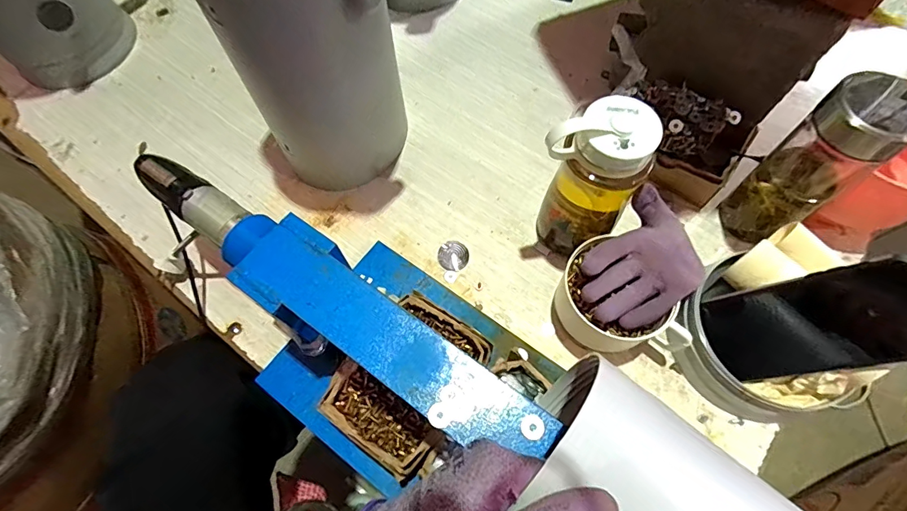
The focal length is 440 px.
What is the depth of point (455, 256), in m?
0.521
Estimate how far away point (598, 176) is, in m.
0.409
